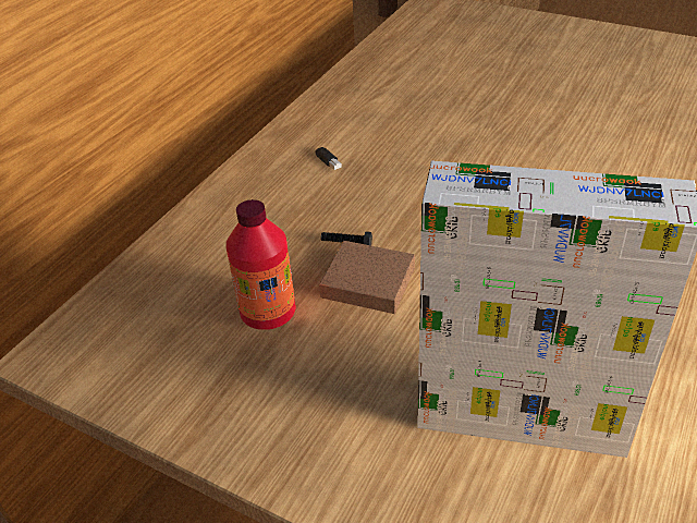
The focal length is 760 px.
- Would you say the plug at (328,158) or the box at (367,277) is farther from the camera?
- the plug
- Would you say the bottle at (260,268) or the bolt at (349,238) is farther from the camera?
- the bolt
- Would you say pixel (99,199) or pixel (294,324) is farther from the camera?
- pixel (99,199)
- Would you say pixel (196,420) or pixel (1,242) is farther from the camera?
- pixel (1,242)
